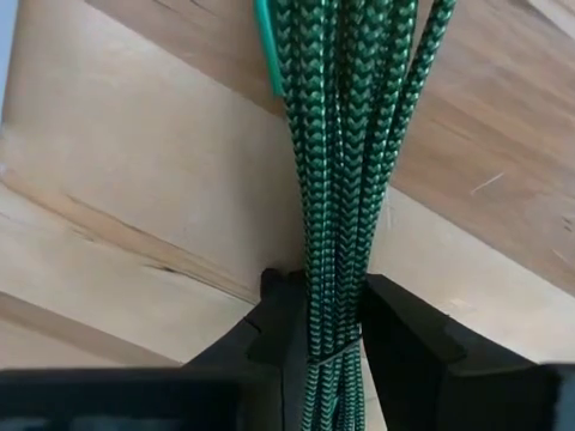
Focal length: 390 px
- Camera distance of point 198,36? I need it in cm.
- approximately 7.0 cm
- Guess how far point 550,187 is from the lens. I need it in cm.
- approximately 8.2 cm
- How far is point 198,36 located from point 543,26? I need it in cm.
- approximately 6.1 cm
